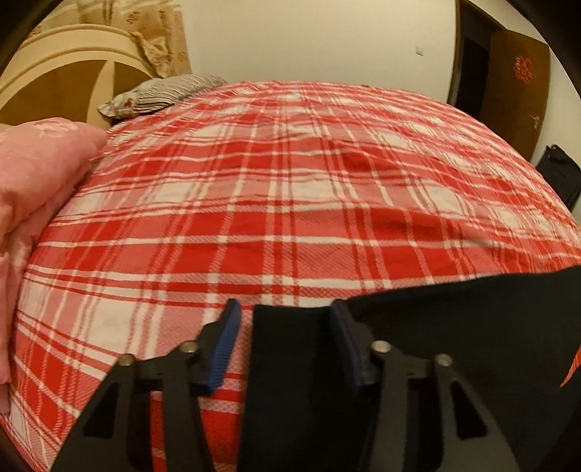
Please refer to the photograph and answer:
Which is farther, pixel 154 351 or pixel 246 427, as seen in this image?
pixel 154 351

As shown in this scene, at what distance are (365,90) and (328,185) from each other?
0.912 m

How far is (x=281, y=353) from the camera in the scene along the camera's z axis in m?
0.112

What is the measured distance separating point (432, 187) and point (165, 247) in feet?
1.000

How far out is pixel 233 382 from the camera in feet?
0.345

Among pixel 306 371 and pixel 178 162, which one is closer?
pixel 306 371

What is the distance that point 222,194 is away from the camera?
0.216m

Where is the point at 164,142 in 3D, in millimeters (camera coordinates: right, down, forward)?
(-213, -188, 324)

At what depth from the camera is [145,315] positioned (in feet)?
0.421

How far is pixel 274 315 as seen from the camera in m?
0.125

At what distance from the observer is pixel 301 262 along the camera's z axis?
0.521ft

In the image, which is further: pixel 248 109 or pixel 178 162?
pixel 248 109

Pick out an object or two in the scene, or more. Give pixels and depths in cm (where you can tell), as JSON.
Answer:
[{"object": "striped pillow", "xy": [163, 91], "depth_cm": 58.5}, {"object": "curved headboard", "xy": [62, 73]}, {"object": "pink quilt", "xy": [36, 189]}, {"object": "red plaid bed cover", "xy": [291, 182], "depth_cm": 22.8}]

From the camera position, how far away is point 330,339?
115 mm

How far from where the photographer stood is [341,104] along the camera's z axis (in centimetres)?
49.0

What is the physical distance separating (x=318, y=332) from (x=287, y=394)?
4.0 cm

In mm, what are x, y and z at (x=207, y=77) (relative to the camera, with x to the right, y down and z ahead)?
(-380, -847, 815)

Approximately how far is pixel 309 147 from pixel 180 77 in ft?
3.040
